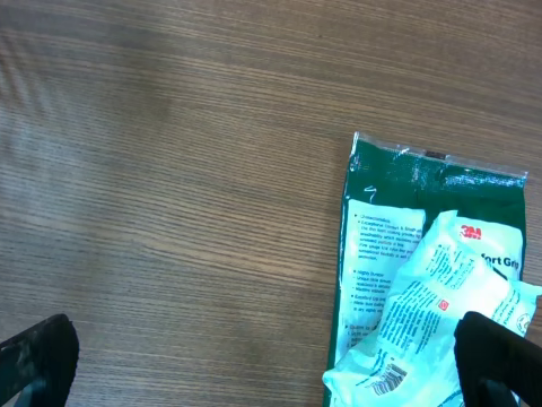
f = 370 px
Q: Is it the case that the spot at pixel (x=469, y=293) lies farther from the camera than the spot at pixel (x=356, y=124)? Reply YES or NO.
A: NO
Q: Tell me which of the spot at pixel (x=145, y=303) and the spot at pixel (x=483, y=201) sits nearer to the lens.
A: spot at pixel (x=145, y=303)
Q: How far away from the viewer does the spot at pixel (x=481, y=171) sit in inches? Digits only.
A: 10.4
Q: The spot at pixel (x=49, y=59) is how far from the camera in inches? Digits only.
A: 9.2
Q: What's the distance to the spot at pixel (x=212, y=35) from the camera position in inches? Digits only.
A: 10.0
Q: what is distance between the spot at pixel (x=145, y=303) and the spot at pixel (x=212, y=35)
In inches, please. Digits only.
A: 7.2
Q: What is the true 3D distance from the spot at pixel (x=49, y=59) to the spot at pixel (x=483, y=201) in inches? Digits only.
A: 12.2
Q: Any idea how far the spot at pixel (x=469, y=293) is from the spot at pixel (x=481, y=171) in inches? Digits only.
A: 4.1
